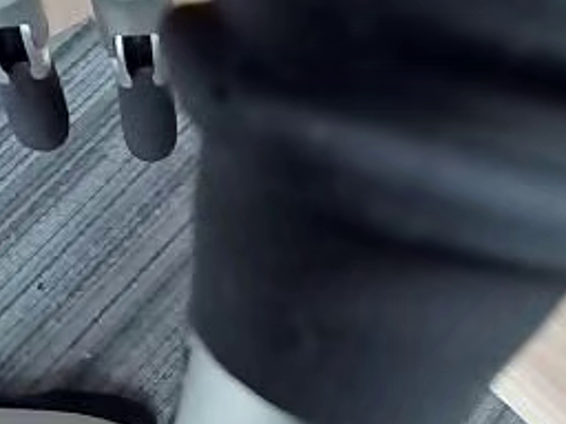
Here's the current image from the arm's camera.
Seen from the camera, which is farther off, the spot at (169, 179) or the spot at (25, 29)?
The more distant is the spot at (169, 179).
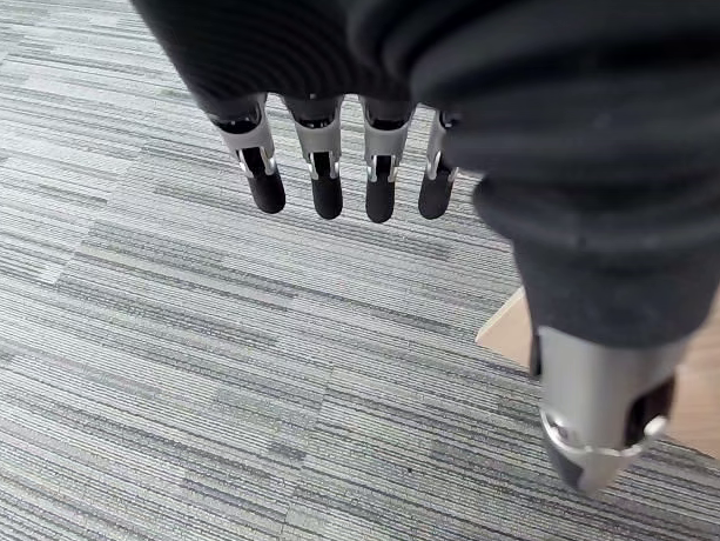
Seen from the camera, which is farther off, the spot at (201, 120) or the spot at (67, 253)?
The more distant is the spot at (201, 120).
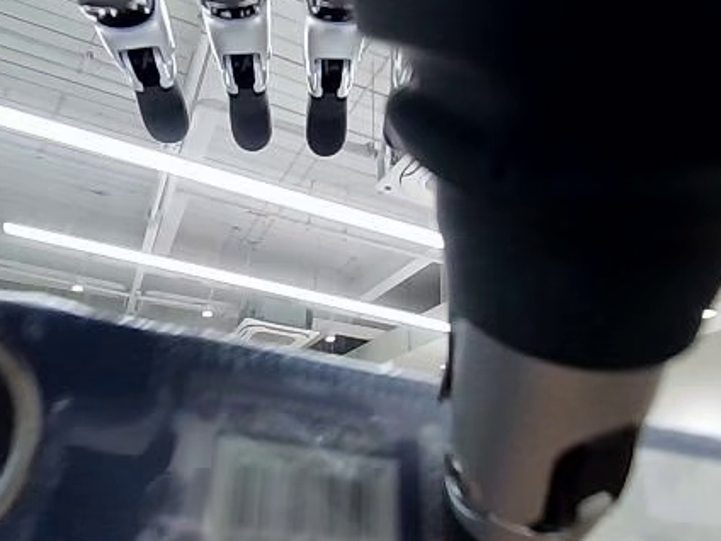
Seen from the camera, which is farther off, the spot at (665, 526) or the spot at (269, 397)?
The more distant is the spot at (665, 526).
